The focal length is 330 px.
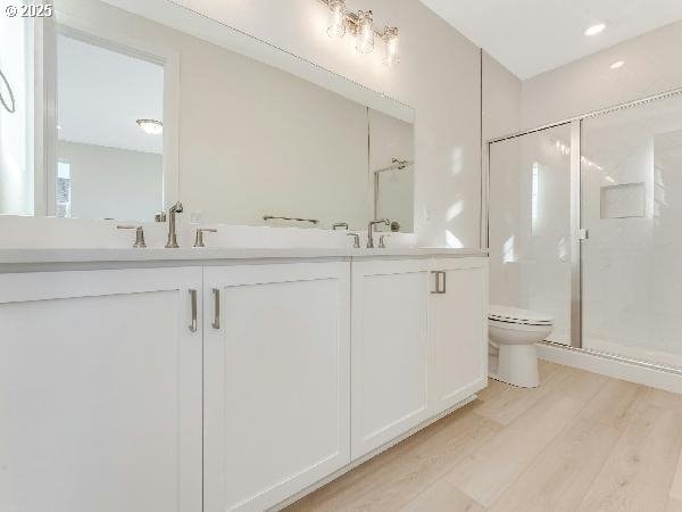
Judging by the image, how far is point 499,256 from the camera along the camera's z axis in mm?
2988

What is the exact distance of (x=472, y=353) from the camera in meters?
1.72

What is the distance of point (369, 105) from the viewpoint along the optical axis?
77.0 inches

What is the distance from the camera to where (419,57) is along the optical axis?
224 cm

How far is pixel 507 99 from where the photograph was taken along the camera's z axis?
10.1ft

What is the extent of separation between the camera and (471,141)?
2.69 meters

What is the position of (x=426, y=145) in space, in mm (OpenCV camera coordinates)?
(589, -761, 2291)

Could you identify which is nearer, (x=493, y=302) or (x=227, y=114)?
(x=227, y=114)

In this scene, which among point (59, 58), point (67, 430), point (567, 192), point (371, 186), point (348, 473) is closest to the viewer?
point (67, 430)

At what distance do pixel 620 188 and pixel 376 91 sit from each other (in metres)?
2.22

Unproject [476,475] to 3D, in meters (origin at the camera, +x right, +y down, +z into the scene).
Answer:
(0.52, 0.84, 1.28)

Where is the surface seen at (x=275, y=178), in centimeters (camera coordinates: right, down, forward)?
(-30, -36, 156)

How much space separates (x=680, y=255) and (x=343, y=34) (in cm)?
277

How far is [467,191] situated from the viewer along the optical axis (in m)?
2.68

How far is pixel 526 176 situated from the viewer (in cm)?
314

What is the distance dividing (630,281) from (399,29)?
2585 millimetres

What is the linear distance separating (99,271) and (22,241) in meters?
0.50

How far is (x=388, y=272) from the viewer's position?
1.30 meters

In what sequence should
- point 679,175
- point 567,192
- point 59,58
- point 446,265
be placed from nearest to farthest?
point 59,58
point 446,265
point 679,175
point 567,192

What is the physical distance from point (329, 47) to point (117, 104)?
1067mm

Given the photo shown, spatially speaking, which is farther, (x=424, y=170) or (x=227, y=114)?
(x=424, y=170)

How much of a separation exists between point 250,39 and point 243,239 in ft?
2.86

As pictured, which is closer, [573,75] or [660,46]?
[660,46]
